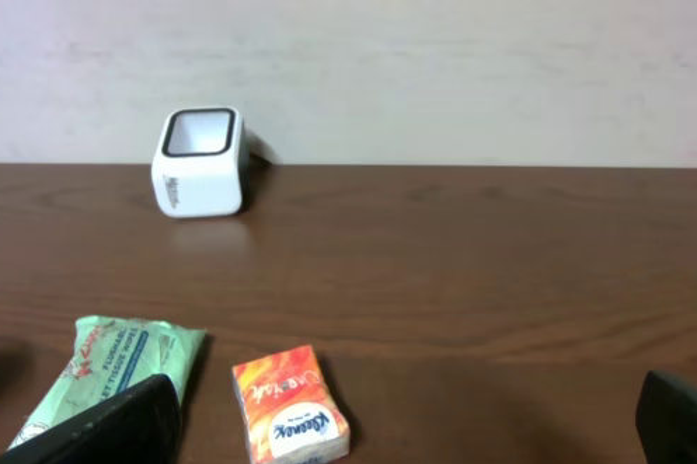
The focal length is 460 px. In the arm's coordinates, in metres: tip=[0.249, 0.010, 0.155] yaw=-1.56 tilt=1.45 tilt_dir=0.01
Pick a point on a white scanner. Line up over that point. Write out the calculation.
White scanner: at (199, 166)
Going straight down, the gripper lands: below the image
Offset right in the image ≈ -0.206 m
Offset up in the image ≈ 0.367 m
Image right, in the arm's axes = (cos(yaw), sin(yaw)) = (cos(-1.56), sin(-1.56)) = (0.011, -1.000)
Image up, in the arm's axes = (-sin(yaw), cos(yaw)) = (1.000, 0.011)
Move = offset right × image right + offset up × image up = -0.206 × (0.011, -1.000) + 0.367 × (1.000, 0.011) = (0.365, 0.210) m
Target = tip + move = (0.249, 0.010) + (0.365, 0.210) = (0.614, 0.220) m
Distance to move = √(0.365² + 0.210²) = 0.421 m
Lined up before the move (within 0.02 m)? 0.421 ≥ 0.02, so no
